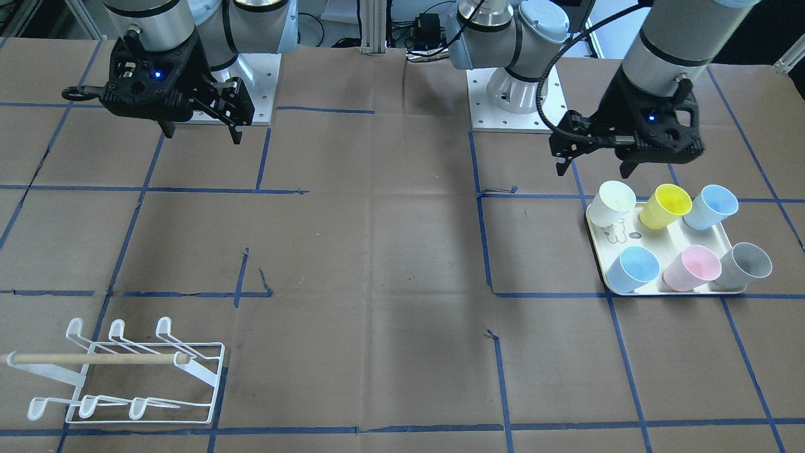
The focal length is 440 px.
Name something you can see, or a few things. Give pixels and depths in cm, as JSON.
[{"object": "white plastic cup", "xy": [612, 199], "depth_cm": 94.3}, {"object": "grey plastic cup", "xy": [746, 262], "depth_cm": 87.9}, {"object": "pink plastic cup", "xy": [697, 265], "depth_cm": 87.4}, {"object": "cream plastic tray", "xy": [665, 241], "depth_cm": 94.2}, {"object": "aluminium frame post", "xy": [373, 12], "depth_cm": 109.0}, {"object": "black corrugated cable conduit", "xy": [558, 133], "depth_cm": 55.6}]
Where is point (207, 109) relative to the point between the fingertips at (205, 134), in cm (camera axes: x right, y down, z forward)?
3.5, -1.7, -7.0
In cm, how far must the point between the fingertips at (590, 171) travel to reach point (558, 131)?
10.2
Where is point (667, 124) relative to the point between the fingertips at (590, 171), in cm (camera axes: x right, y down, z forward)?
5.7, -4.5, -8.6
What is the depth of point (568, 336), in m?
0.834
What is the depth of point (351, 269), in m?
0.876
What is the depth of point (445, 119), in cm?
109.0
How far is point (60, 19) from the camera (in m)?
2.388
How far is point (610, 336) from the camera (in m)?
0.833
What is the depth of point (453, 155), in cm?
103.7
